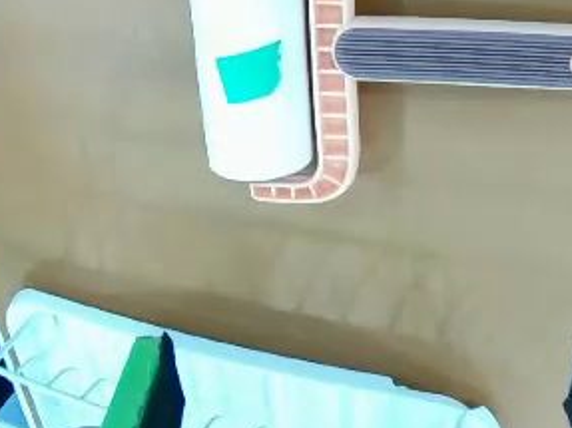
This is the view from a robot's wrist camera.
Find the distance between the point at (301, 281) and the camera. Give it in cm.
About 36.6 centimeters

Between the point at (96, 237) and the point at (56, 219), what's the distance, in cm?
About 3.1 centimeters

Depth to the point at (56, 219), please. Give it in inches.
About 16.9 inches

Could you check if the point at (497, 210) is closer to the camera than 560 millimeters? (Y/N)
Y

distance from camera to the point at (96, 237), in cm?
About 42.0 centimeters

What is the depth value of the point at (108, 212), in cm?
About 40.4 centimeters

